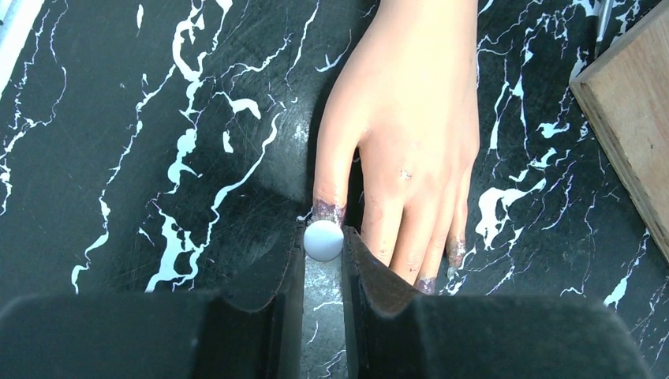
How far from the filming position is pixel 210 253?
181 mm

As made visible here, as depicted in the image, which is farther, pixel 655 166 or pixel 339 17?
pixel 655 166

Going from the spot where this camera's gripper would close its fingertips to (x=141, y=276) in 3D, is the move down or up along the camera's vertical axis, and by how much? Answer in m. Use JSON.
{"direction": "down", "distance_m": 0.026}

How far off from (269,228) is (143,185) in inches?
2.60

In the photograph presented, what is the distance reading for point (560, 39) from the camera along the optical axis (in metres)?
0.202

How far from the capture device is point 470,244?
21.2 cm

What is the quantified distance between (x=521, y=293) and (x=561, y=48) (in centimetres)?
15.7

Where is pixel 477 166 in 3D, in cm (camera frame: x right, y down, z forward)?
(9.0, -1.5, 20.4)

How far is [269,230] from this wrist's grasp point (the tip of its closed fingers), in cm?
4.7

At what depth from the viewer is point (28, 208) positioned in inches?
6.31

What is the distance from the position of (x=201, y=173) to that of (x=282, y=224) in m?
0.050

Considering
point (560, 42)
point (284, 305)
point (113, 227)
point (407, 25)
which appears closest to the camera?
point (284, 305)

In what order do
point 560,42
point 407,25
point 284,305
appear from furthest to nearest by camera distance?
point 560,42 → point 407,25 → point 284,305

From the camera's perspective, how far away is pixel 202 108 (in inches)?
6.64

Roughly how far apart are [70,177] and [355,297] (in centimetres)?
15.8

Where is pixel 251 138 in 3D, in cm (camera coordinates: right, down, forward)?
(-4.0, -2.8, 17.6)

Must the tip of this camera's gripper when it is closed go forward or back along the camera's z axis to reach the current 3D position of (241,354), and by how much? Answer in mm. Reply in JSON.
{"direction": "back", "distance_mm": 105}

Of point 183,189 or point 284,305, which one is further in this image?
point 183,189

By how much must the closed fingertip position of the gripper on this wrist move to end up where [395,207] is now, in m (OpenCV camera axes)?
(0.034, -0.011, 0.013)

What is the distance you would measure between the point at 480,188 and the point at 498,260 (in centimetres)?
5.0

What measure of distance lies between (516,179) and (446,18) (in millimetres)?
115

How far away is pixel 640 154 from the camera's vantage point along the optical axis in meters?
0.211

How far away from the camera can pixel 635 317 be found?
250mm

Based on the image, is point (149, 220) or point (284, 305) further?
point (149, 220)

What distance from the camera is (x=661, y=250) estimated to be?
24.3 cm

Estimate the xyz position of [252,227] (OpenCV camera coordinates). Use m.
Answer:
(-0.041, 0.019, 0.183)

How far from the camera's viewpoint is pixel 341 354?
0.206 meters
